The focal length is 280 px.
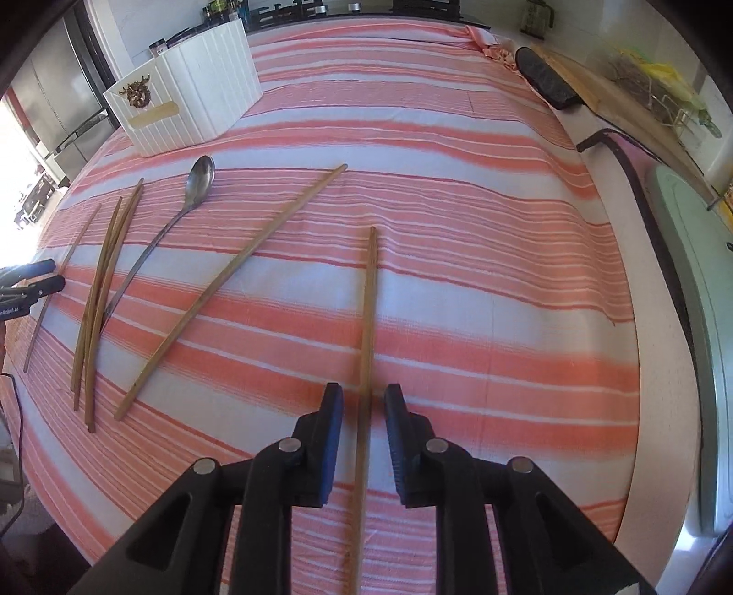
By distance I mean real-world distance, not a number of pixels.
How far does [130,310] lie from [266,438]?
0.454 ft

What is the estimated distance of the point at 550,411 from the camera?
0.109 meters

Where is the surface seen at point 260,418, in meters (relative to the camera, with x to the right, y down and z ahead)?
(-0.048, 0.049, 0.122)

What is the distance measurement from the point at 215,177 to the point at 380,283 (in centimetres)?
17.4

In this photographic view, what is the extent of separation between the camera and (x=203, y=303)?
0.485ft

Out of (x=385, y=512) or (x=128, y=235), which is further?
(x=128, y=235)

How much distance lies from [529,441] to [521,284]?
0.084m

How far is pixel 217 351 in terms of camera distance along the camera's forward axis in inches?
5.36

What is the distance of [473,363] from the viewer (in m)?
0.125

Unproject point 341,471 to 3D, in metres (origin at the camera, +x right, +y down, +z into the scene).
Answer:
(-0.009, 0.068, 0.111)

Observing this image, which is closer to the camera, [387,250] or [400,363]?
[400,363]

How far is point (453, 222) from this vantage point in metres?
0.156

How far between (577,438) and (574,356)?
0.043 meters

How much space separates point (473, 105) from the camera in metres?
0.211

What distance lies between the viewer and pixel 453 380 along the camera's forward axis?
0.123 metres

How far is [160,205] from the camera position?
7.49 inches

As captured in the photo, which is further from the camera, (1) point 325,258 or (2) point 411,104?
(2) point 411,104

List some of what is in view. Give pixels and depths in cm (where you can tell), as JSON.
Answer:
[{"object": "dark mat", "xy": [544, 82]}, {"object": "slanted chopstick", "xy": [222, 276], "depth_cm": 15.4}, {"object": "spoon", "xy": [200, 184], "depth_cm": 17.3}, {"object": "wooden board", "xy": [631, 114]}, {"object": "pale green tray", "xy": [706, 320]}]
